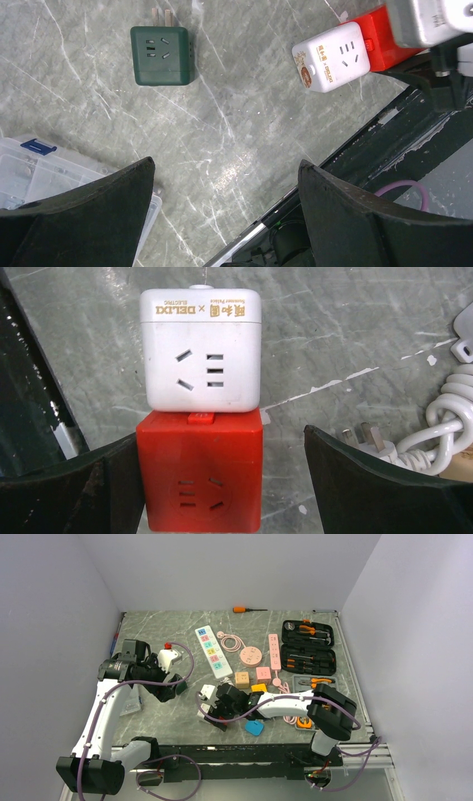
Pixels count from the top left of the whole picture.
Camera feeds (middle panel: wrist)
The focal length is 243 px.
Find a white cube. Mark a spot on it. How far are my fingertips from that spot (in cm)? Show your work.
Where the fingertips would meet: at (231, 429), depth ≈ 14.9 cm
White cube: at (200, 351), depth ≈ 11.0 cm
Forward = object depth - fingertip depth = 11.0 - 14.9 = -3.9 cm
Right of the fingertips ≈ -1.2 cm
Down from the fingertips ≈ -4.1 cm
Distance = sqrt(forward^2 + right^2 + down^2) = sqrt((-3.9)^2 + (-1.2)^2 + (-4.1)^2) = 5.8 cm
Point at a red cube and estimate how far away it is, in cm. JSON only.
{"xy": [199, 484], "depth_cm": 11.2}
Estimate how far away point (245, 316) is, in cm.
10.8
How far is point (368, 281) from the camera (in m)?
0.161
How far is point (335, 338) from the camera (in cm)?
16.7
